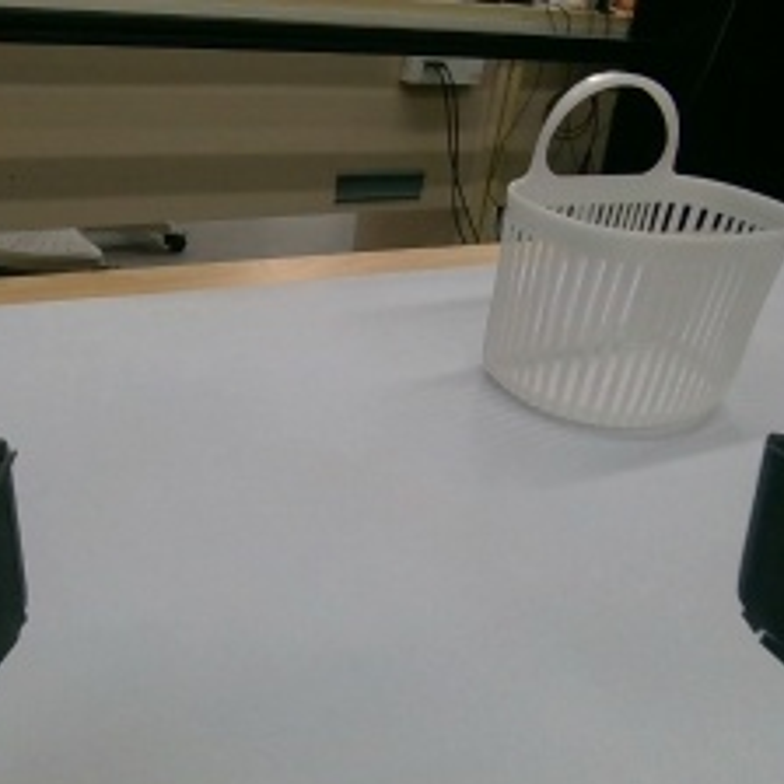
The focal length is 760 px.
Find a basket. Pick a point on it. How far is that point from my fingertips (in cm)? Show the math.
Where the fingertips would meet: at (367, 471), depth ~ 11.4 cm
Basket: at (642, 253), depth ~ 30.0 cm
Ahead = object depth - fingertip depth = 30.0 - 11.4 = 18.6 cm
Right of the fingertips ~ 12.5 cm
Down from the fingertips ~ -7.4 cm
Distance = sqrt(ahead**2 + right**2 + down**2) = sqrt(18.6**2 + 12.5**2 + (-7.4)**2) = 23.6 cm
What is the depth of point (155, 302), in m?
0.440
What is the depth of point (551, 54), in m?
1.286
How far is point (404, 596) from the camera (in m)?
0.250
